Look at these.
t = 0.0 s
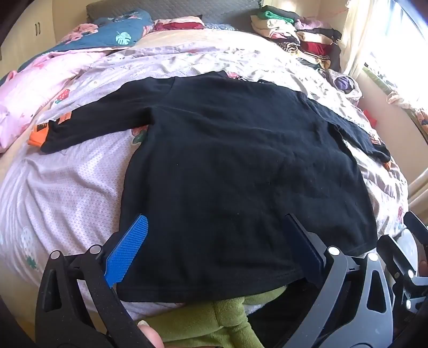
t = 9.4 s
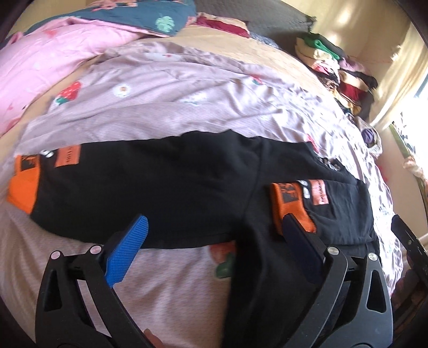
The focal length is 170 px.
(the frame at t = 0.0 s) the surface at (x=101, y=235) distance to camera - 6 in
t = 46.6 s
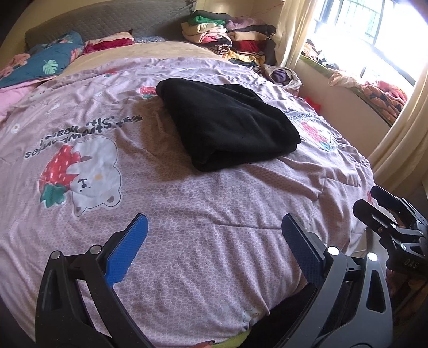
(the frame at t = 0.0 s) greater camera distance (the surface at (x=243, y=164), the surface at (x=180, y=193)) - The surface at (x=243, y=164)
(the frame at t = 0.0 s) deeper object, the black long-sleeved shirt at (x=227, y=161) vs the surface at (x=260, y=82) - The surface at (x=260, y=82)
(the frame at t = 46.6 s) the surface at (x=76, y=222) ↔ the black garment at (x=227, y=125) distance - 9 in
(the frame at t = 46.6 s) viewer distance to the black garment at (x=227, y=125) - 9 in
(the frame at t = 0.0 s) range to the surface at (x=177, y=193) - 7 in
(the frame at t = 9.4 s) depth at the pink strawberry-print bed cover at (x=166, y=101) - 11 in
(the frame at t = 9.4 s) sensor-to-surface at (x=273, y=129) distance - 13 in
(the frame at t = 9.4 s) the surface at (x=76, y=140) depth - 7 in
